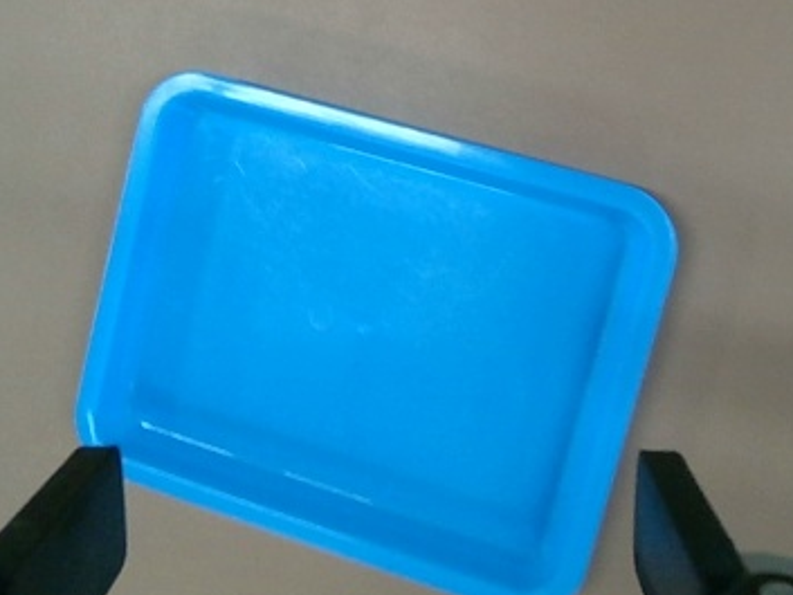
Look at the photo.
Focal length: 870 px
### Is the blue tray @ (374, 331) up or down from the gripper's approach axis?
It's down.

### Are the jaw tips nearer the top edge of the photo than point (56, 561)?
Yes.

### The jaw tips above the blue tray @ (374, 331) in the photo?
No.

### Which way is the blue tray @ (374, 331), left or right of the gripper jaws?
From what I can see, left.

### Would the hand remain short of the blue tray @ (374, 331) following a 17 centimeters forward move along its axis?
Yes

